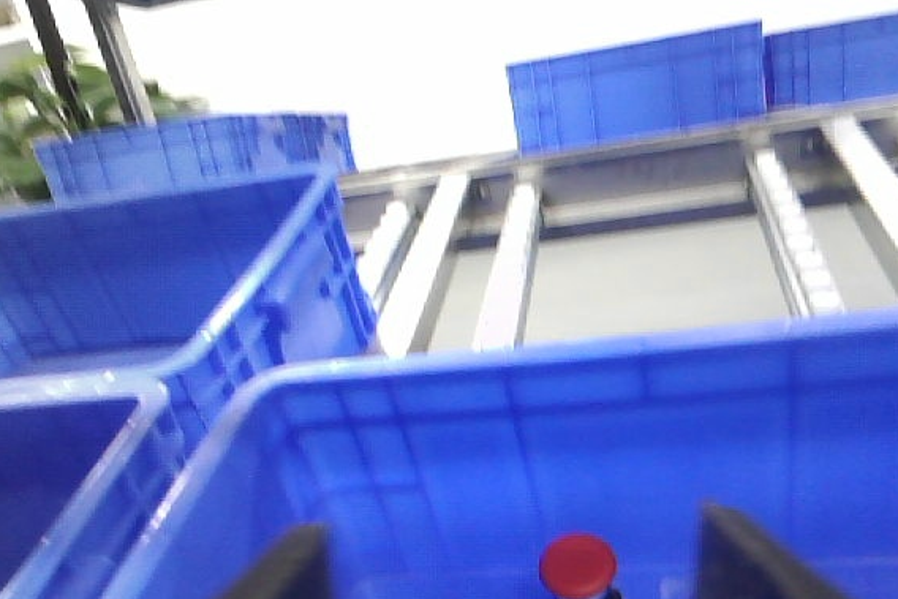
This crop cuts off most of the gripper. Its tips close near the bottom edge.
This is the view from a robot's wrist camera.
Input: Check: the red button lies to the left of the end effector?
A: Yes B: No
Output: B
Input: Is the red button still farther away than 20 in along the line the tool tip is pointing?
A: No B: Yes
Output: A
